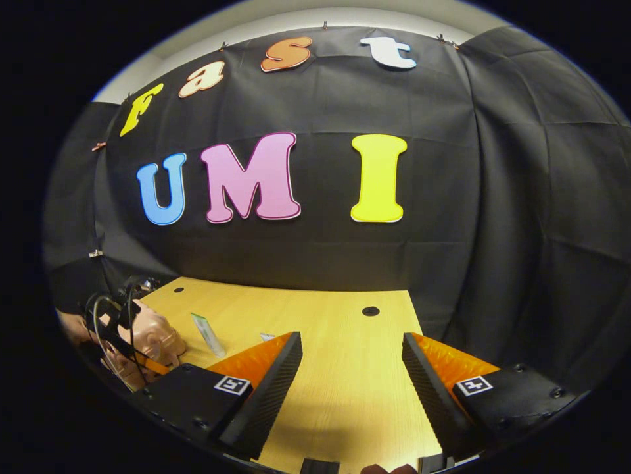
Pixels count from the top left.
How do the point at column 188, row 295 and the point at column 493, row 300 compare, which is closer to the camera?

The point at column 493, row 300

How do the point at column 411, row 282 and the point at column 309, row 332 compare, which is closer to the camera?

The point at column 309, row 332

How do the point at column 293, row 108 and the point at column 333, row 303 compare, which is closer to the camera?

The point at column 293, row 108

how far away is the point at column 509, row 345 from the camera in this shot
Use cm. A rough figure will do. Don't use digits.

Forty centimetres

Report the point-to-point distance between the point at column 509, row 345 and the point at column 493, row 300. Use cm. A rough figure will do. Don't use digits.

Twenty-three centimetres

